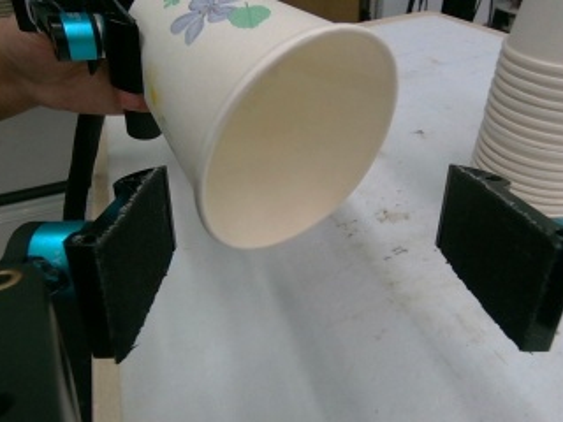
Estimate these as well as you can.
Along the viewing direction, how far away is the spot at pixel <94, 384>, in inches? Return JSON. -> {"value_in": 7.0}
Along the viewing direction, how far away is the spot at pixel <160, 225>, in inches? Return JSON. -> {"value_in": 4.0}
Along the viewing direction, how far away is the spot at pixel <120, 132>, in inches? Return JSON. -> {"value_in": 14.6}
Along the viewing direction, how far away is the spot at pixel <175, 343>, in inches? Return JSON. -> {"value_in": 7.5}
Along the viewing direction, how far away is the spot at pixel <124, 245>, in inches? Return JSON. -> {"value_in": 3.1}
